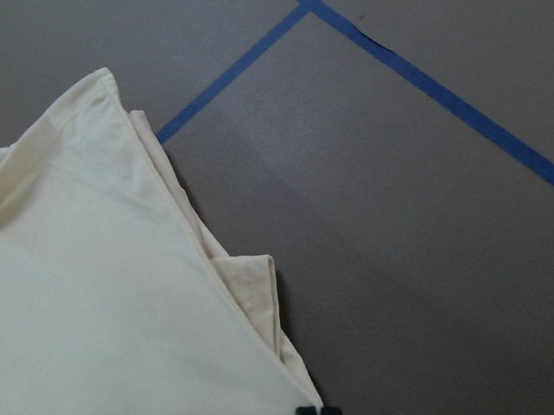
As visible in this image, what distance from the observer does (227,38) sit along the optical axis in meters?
0.297

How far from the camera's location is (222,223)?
25.3 cm

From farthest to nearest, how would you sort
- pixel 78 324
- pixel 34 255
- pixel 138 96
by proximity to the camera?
pixel 138 96
pixel 34 255
pixel 78 324

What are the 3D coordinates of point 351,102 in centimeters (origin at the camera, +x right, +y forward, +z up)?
(4.6, 25.6, 6.4)

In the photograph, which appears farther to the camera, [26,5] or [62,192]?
[26,5]

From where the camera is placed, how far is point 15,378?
0.250 m

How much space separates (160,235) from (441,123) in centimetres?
17.4

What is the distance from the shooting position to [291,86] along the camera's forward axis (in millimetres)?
271

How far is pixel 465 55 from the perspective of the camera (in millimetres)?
246

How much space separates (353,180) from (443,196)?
49 mm

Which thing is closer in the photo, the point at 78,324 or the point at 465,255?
the point at 465,255

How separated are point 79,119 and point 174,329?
0.508ft

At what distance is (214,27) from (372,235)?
191 mm

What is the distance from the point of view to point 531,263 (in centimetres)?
20.3

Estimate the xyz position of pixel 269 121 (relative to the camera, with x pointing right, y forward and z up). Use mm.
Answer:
(-5, 267, 54)

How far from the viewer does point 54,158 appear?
0.285 metres

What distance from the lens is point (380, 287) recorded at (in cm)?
21.7

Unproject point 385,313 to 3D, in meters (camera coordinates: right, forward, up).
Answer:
(0.055, 0.213, -0.053)

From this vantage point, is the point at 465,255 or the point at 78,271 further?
the point at 78,271

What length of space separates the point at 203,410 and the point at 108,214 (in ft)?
0.421

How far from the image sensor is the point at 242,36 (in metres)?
0.295

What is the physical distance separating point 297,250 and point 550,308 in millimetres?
125

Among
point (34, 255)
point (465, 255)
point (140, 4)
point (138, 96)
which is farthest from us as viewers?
point (140, 4)
